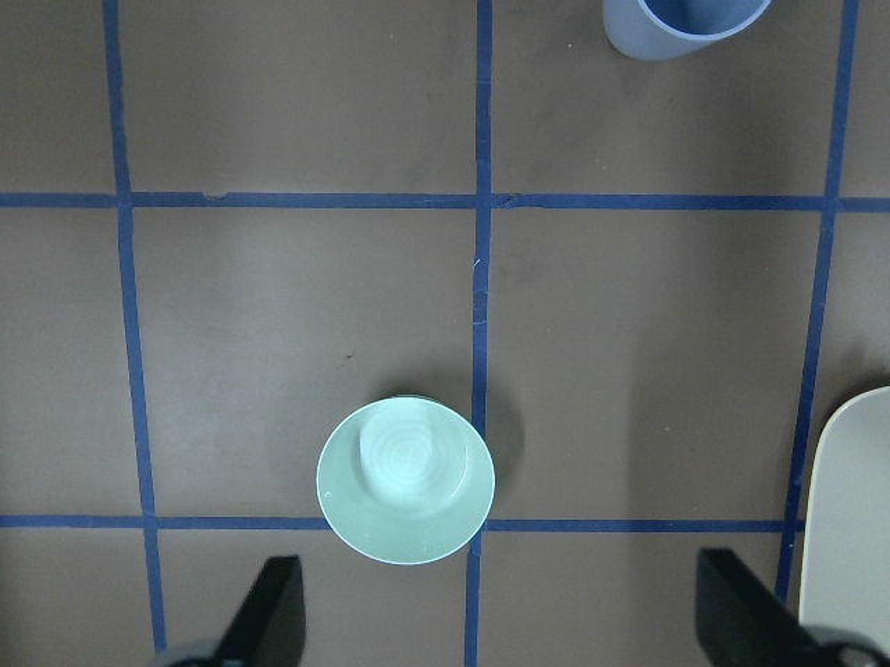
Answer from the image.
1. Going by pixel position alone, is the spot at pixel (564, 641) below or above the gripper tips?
below
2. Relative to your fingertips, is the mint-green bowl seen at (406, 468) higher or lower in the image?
higher
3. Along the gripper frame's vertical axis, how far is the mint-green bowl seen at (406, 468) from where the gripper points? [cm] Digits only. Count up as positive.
-7.7
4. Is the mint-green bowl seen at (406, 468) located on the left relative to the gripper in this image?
yes
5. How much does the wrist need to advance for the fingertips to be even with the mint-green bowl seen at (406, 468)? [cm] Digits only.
31.0
